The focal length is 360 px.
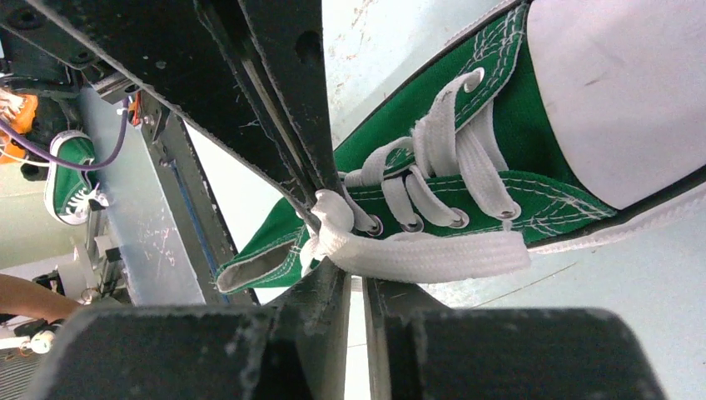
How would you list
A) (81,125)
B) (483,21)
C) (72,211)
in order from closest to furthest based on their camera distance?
(483,21) → (81,125) → (72,211)

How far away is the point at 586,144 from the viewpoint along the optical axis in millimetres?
101

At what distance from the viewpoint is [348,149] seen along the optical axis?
0.574 ft

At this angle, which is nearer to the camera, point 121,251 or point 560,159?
point 560,159

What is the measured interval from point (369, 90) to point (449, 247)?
139 millimetres

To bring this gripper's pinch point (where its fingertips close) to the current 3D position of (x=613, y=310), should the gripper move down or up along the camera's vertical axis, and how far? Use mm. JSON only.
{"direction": "down", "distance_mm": 26}

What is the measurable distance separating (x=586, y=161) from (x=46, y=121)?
3.103 ft

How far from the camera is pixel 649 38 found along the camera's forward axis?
3.52 inches

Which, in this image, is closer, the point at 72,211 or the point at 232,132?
the point at 232,132

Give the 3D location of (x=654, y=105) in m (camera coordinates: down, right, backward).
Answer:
(-0.024, 0.076, -0.090)

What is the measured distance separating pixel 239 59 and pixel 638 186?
0.362 feet

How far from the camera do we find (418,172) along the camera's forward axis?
12.9 centimetres

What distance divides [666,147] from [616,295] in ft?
0.244

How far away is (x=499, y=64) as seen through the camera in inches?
4.59

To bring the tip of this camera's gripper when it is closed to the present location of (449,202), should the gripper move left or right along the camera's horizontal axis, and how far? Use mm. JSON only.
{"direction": "right", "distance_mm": 33}

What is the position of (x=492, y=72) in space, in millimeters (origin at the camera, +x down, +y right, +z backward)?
(-43, 45, -118)

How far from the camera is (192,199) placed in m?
0.422

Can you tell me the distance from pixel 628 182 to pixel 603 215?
0.013 metres

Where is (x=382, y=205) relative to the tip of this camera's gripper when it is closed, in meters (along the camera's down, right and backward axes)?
(-0.016, 0.011, 0.009)

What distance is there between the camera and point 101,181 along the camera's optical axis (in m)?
0.747

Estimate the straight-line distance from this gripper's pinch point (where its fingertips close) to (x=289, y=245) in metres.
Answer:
0.069

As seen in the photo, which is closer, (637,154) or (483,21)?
(637,154)

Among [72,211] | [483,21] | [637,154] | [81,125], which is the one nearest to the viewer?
[637,154]

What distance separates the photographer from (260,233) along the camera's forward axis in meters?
0.228

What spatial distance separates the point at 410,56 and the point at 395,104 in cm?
4.0

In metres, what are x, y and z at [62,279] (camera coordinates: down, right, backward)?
(0.205, -0.761, -0.919)

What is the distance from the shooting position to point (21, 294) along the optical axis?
77.2 cm
